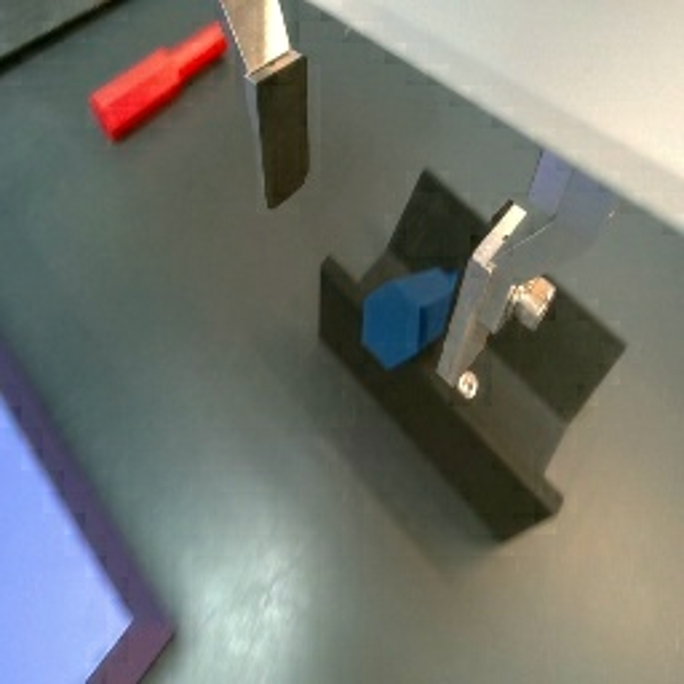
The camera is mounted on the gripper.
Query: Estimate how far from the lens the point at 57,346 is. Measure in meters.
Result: Maybe 0.220 meters.
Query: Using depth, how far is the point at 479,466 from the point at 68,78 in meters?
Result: It's about 0.333 meters.
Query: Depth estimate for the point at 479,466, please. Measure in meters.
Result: 0.174 meters from the camera.
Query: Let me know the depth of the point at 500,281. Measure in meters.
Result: It's 0.100 meters away.
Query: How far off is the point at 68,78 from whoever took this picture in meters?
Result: Roughly 0.297 meters.
